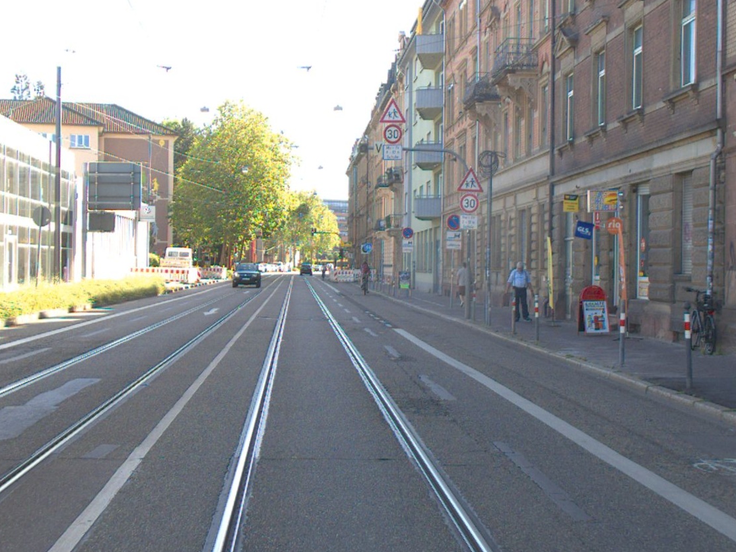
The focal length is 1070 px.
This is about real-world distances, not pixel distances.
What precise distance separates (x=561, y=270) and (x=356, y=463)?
2421 cm

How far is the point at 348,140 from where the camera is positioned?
1490 inches

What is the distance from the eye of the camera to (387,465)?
27.5 feet

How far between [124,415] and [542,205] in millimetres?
25433

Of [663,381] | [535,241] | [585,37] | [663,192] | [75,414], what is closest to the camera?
[75,414]

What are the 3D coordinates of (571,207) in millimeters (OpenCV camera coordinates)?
(5562, -1792, 29361)

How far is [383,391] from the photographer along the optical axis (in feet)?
43.9

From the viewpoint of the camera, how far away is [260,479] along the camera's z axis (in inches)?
309

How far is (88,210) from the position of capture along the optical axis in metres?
59.7

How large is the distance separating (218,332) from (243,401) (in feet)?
39.1

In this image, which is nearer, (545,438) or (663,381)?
(545,438)

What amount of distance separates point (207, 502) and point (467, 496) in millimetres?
1769

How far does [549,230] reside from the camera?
109 ft

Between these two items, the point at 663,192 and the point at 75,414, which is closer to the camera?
the point at 75,414

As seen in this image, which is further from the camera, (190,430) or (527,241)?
(527,241)

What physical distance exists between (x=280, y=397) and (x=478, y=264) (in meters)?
33.4

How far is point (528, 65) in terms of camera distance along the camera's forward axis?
36.4 m

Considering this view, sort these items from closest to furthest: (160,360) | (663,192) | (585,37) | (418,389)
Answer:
(418,389), (160,360), (663,192), (585,37)

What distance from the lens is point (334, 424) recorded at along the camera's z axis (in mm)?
10432

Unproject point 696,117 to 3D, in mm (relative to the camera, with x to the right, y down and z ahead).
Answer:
(6443, -2955, 21100)

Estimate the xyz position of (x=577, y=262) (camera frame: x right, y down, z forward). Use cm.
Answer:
(580, -36, 2970)

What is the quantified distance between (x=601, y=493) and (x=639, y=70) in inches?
762

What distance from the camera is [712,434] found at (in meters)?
10.6
